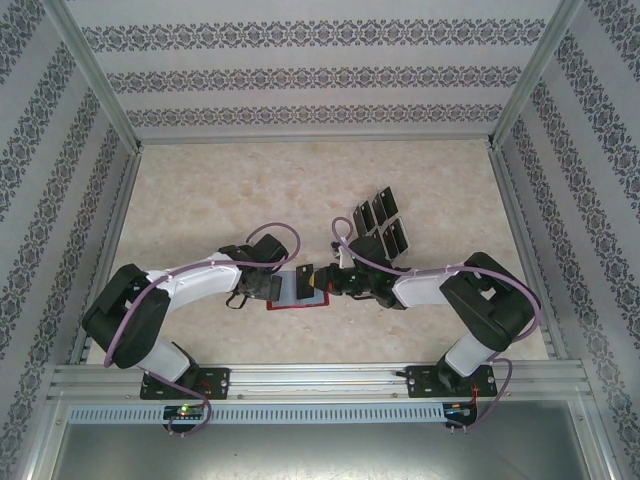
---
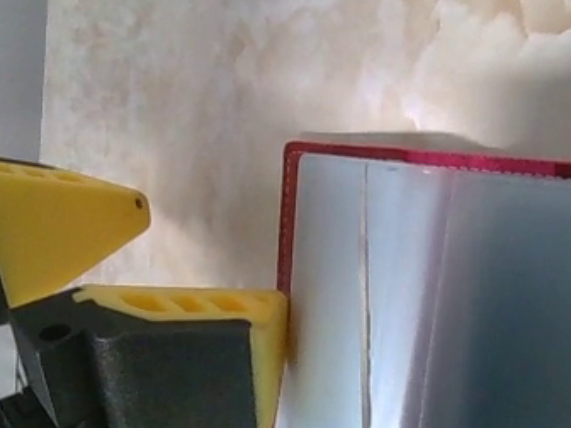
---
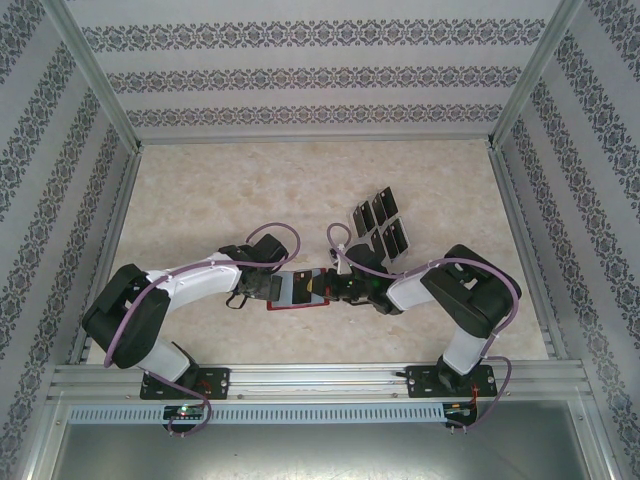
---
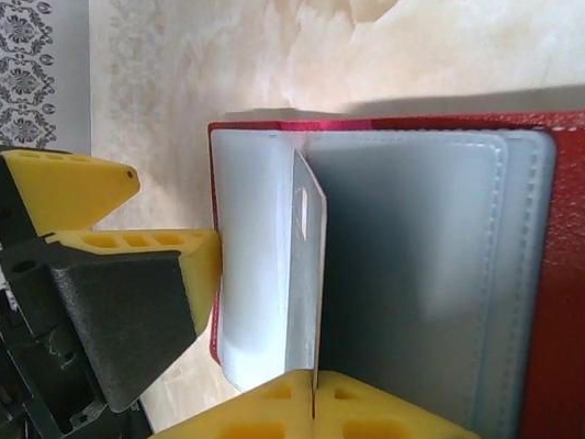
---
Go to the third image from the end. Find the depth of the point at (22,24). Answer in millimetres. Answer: 606 millimeters
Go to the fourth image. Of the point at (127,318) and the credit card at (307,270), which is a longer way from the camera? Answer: the point at (127,318)
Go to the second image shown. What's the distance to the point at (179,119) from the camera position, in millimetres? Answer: 295 millimeters
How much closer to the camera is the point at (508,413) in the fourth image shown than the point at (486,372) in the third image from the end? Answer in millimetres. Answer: 47 millimeters
